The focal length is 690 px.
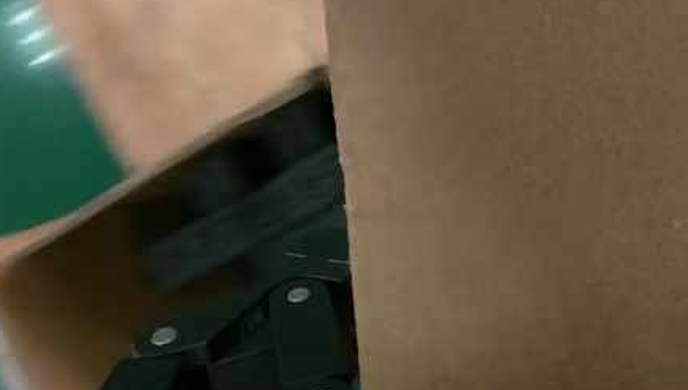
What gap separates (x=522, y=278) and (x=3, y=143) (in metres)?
0.65

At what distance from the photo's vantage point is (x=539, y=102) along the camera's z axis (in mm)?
79

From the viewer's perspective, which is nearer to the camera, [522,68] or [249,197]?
[522,68]

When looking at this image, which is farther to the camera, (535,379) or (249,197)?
(249,197)

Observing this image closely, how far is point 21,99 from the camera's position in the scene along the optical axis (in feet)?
2.08

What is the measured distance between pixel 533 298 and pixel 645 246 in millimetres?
16

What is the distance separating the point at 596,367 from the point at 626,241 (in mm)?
19

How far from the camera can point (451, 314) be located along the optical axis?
0.301ft

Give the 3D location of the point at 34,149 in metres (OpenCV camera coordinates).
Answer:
(-0.265, -0.040, 0.643)

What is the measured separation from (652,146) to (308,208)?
1.554 feet

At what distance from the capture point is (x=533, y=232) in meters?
0.09

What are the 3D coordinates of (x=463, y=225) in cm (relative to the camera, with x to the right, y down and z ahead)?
(1.5, 0.4, 8.7)

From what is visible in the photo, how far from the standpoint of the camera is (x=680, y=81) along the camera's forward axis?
7.5 centimetres

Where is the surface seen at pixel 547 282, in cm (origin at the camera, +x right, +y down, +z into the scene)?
(2.7, 1.2, 8.7)

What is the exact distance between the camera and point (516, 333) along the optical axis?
91 mm

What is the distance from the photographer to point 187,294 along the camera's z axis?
0.62 metres

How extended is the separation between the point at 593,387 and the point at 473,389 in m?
0.02

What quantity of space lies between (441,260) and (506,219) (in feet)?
0.03

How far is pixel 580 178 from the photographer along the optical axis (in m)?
0.08

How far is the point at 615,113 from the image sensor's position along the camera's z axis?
7.8 centimetres

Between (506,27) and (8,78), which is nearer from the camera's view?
(506,27)
